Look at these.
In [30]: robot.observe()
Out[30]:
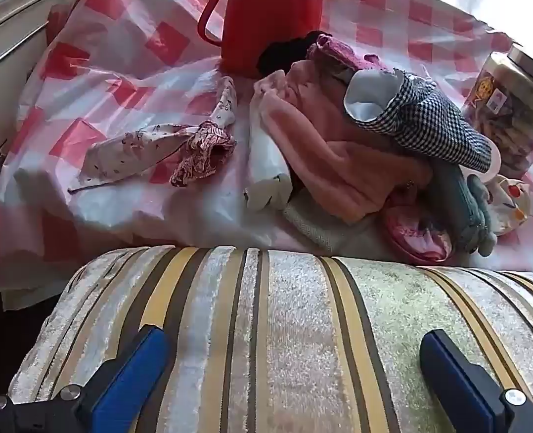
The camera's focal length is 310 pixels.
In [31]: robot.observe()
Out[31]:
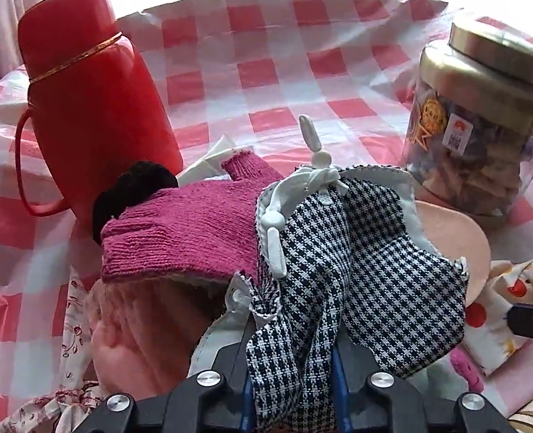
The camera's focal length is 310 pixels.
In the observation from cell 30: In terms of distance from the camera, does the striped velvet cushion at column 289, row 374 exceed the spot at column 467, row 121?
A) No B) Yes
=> A
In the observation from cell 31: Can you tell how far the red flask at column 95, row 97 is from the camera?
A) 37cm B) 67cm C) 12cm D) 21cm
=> D
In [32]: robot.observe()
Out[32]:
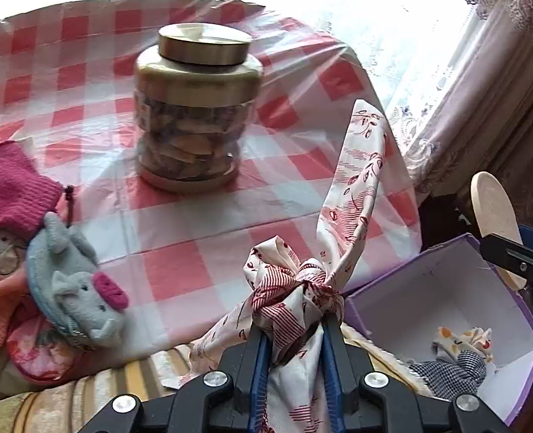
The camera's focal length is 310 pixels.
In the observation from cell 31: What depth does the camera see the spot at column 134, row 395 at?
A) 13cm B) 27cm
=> A
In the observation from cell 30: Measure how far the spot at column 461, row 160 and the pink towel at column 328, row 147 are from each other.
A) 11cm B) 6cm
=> A
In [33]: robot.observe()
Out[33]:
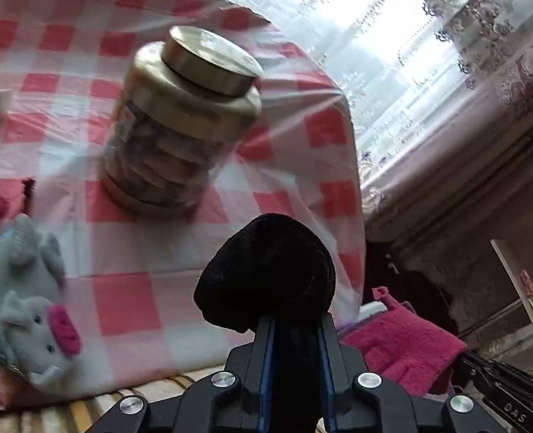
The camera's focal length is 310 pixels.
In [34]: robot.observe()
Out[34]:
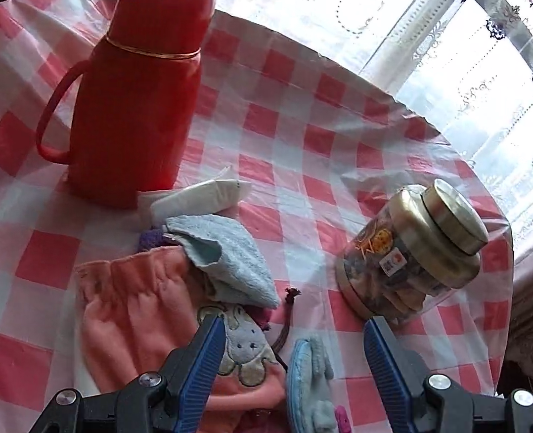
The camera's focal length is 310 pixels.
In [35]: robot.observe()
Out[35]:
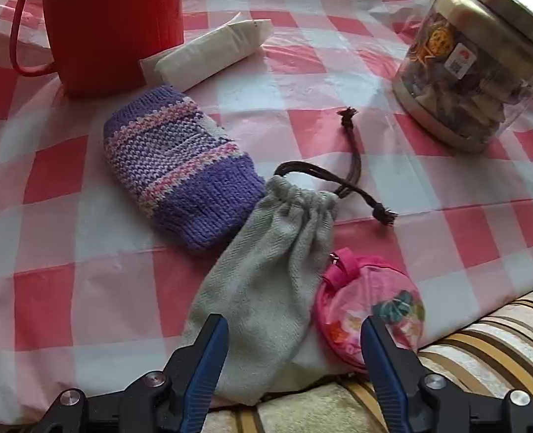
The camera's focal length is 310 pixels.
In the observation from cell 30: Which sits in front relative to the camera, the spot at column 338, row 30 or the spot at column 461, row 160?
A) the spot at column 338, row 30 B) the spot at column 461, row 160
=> B
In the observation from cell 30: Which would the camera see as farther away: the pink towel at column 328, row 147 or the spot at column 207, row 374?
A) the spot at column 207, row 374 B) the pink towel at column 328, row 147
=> B
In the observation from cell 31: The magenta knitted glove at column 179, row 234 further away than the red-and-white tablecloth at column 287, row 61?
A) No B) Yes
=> A
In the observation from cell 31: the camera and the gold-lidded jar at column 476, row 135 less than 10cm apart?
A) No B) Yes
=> A
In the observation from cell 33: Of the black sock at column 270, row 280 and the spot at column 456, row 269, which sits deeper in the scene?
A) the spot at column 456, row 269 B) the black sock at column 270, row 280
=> A
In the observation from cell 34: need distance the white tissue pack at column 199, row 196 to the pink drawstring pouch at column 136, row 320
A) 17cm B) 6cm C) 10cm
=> A
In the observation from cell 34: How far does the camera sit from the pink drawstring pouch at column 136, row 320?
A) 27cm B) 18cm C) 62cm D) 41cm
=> B
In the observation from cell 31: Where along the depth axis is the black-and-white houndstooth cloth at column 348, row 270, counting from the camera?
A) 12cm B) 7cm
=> A
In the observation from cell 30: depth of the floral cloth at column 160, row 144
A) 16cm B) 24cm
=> B
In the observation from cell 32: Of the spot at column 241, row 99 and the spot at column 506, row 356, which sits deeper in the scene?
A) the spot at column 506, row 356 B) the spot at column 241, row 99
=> A
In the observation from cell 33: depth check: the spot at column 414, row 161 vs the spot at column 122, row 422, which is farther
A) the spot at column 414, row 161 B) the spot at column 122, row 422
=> A
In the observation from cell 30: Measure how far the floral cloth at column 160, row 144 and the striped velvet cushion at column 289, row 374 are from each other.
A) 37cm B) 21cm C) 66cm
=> B
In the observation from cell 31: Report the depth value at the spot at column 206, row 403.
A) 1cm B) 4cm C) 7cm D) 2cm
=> C
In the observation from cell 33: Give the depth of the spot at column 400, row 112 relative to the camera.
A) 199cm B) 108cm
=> B
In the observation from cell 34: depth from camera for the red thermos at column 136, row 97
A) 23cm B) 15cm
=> A
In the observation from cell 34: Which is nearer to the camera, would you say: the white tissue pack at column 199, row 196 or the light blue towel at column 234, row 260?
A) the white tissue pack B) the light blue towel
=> B
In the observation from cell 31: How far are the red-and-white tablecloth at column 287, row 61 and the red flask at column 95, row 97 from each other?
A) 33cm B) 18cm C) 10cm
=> A
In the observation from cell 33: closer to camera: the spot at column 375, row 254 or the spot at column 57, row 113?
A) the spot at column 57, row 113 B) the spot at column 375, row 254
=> A
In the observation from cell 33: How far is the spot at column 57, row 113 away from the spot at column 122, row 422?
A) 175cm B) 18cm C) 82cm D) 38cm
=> D
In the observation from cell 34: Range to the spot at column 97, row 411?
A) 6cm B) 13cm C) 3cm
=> A
